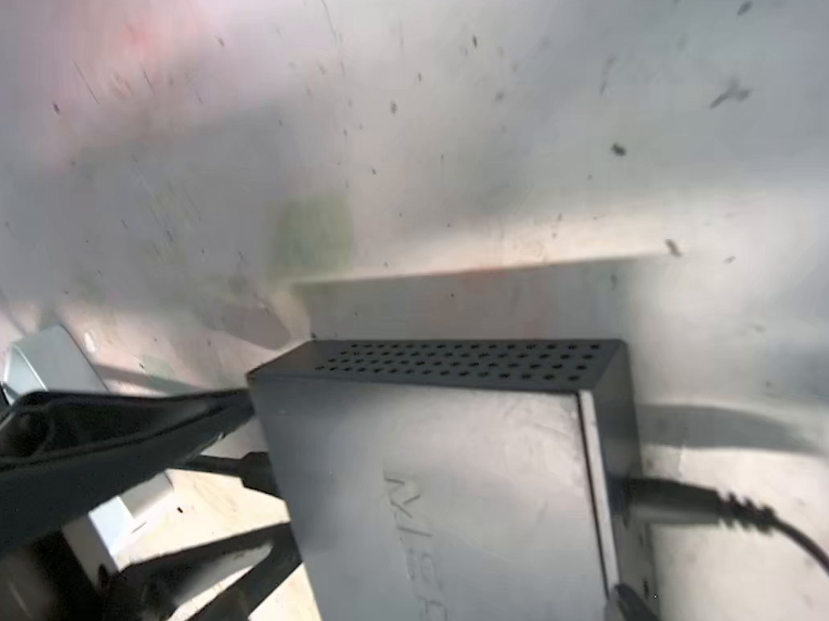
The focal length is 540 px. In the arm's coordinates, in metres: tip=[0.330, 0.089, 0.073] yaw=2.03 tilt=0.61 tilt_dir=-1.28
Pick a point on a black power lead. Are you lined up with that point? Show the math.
Black power lead: at (660, 500)
Where the gripper would land if lowered vertically: (485, 519)
Offset right in the image ≈ 0.029 m
Offset up in the image ≈ 0.001 m
Image right, in the arm's axes = (cos(yaw), sin(yaw)) = (cos(2.03), sin(2.03)) = (-0.443, 0.896)
Image up, in the arm's axes = (-sin(yaw), cos(yaw)) = (-0.896, -0.443)
Move = offset right · image right + offset up · image up = 0.029 · (-0.443, 0.896) + 0.001 · (-0.896, -0.443) = (-0.014, 0.026) m
Target = tip + move = (0.330, 0.089) + (-0.014, 0.026) = (0.316, 0.115) m
Distance to move = √((-0.014)² + 0.026²) = 0.030 m
Lined up (within 0.02 m)? 0.030 ≥ 0.02, so no
